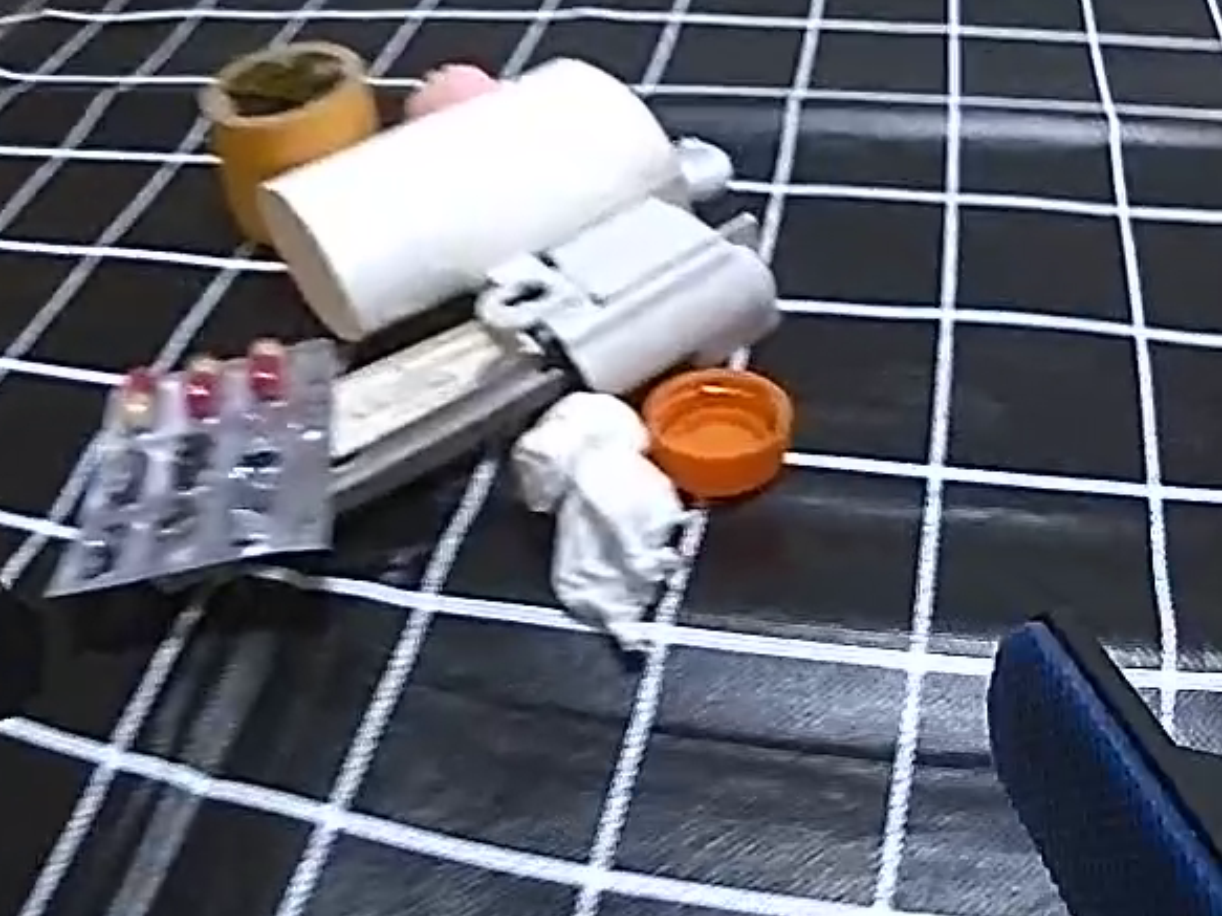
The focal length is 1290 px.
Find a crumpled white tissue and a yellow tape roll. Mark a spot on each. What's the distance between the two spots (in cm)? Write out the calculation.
Crumpled white tissue: pixel (606, 499), depth: about 24.2 cm
Yellow tape roll: pixel (290, 124), depth: about 33.9 cm
Difference across the image: about 11.4 cm
Depth difference = 33.9 - 24.2 = 9.7 cm
Total distance = sqrt(difference across the image^2 + depth difference^2) = sqrt(11.4^2 + 9.7^2) = 15.0 cm
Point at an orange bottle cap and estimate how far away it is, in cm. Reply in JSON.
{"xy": [719, 430], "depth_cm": 27.0}
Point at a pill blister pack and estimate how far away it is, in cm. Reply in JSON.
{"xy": [214, 483], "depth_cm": 27.3}
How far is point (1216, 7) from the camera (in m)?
0.395
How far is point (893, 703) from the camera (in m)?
0.216
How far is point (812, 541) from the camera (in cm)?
24.9
